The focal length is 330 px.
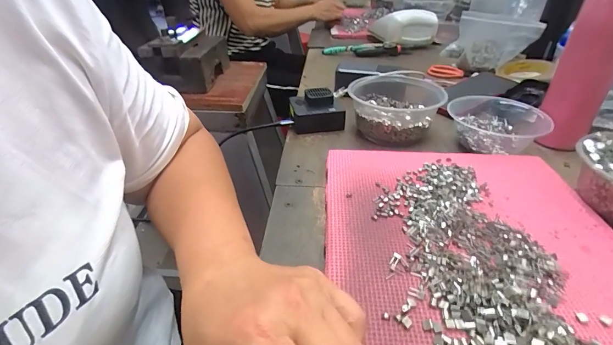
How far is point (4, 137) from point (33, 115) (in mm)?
20

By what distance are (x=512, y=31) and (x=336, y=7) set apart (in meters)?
0.598

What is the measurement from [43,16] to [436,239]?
12.86 inches

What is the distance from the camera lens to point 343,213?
32.9 centimetres

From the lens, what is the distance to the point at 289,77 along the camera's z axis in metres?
1.145

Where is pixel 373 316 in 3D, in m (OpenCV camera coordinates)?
(0.049, 0.105, 0.239)

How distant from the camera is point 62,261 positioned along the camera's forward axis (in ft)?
0.625

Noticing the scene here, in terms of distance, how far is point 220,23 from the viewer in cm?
107.5

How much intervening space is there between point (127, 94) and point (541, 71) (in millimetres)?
755

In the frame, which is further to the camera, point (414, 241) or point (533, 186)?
point (533, 186)

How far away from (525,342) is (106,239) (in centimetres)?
28.1

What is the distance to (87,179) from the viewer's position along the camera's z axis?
0.701 ft

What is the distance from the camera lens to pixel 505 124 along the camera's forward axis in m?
0.473

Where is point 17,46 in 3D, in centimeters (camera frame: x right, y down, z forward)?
(-16.0, -6.9, 18.1)

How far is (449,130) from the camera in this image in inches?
19.19

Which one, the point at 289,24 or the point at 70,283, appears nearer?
the point at 70,283

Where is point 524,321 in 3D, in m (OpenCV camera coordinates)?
(0.147, 0.101, 0.221)

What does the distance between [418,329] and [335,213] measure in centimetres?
13.2

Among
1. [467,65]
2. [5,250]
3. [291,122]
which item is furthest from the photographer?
[467,65]

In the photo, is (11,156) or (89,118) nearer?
(11,156)

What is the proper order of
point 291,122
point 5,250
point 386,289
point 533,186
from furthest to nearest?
1. point 291,122
2. point 533,186
3. point 386,289
4. point 5,250

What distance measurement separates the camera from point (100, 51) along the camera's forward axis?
0.220 metres

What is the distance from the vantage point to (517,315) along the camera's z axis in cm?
22.5
